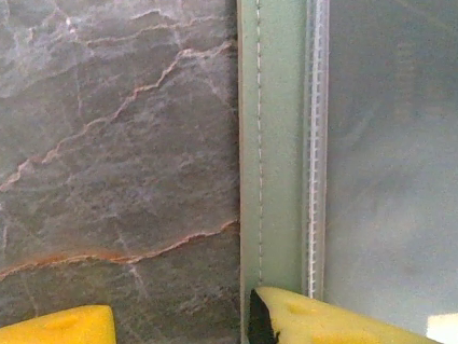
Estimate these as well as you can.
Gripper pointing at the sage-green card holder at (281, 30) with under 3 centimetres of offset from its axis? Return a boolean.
false
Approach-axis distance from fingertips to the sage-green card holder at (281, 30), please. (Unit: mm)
around 17 millimetres
